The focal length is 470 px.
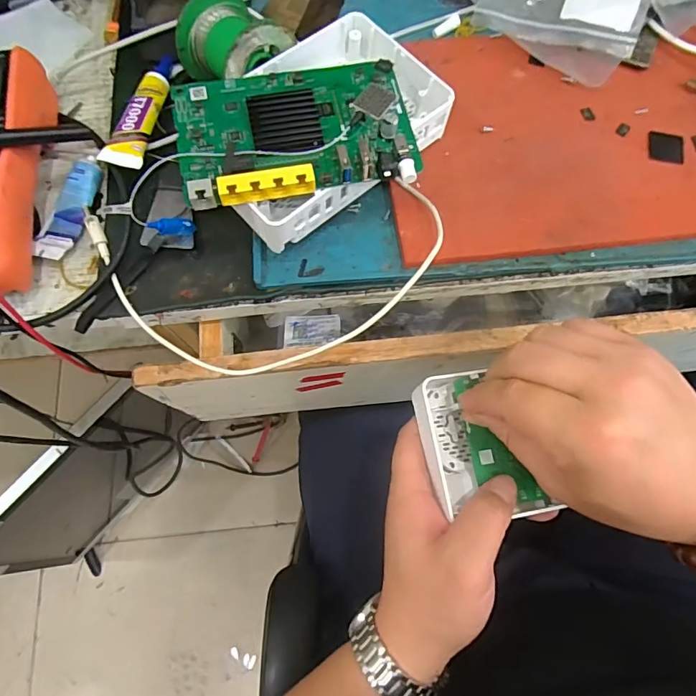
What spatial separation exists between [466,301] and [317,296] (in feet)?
0.539

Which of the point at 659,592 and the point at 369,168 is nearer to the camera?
the point at 369,168

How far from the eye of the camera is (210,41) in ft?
1.101

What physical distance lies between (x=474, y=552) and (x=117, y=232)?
1.005ft

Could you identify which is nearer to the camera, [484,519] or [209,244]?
[484,519]

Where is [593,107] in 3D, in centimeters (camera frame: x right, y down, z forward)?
(18.8, -18.4, 35.8)

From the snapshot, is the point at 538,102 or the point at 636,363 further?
the point at 538,102

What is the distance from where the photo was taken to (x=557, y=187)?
1.107ft

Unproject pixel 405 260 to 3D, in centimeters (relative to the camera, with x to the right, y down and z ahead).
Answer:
(3.9, -5.9, 31.9)

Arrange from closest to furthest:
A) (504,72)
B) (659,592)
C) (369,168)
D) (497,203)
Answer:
1. (369,168)
2. (497,203)
3. (504,72)
4. (659,592)

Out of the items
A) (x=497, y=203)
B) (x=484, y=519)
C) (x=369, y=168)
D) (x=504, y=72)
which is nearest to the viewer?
(x=484, y=519)

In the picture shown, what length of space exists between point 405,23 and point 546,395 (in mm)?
350

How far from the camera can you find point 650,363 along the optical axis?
22.6 cm

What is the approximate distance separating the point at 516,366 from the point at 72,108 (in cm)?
39.4

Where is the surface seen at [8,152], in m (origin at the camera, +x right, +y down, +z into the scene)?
(-0.221, -0.127, 0.305)

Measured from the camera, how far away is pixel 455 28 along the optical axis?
15.26 inches

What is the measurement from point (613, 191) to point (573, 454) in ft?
0.728

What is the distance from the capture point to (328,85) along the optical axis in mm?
312

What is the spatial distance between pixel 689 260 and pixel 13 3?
581 mm

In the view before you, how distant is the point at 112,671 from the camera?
0.924 metres

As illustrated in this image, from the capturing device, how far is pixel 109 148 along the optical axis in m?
0.324

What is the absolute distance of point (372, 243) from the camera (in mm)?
328

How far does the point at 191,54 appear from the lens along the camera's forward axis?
1.114 feet
